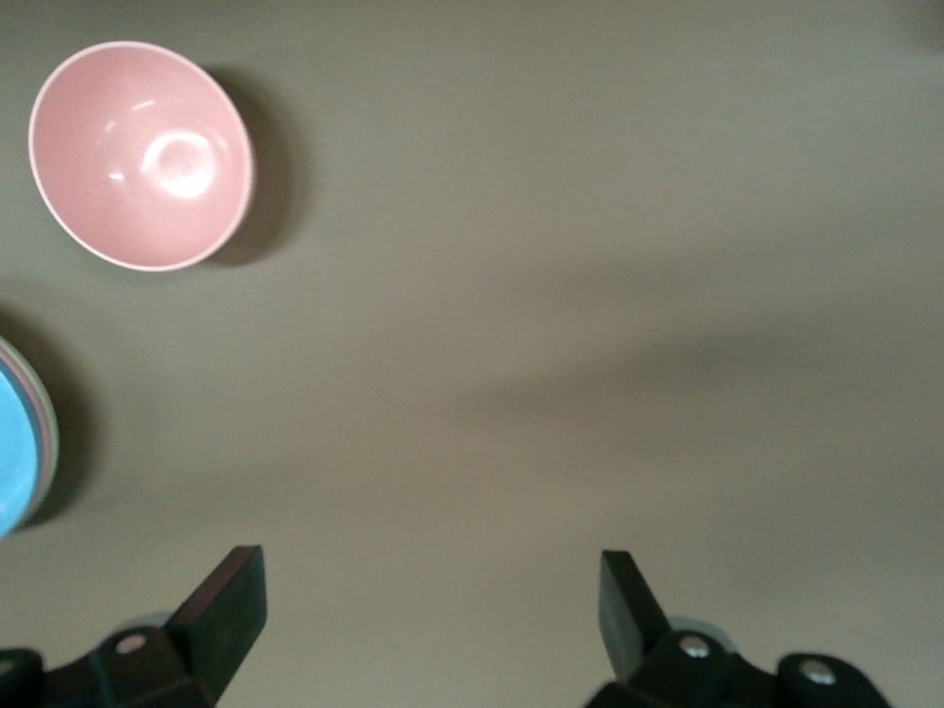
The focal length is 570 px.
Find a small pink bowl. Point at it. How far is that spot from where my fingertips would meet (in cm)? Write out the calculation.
Where the fingertips would meet: pixel (438, 564), depth ≈ 16.4 cm
Small pink bowl: pixel (142, 162), depth ≈ 39.4 cm
Ahead = object depth − fingertip depth = 39.4 − 16.4 = 23.0 cm
Right of the fingertips ≈ -22.2 cm
Down from the fingertips ≈ -19.5 cm
Distance = √(ahead² + right² + down²) = √(23.0² + (-22.2)² + (-19.5)²) = 37.4 cm
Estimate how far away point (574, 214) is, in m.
0.42
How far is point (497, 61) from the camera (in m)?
0.39
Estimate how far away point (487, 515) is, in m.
0.47
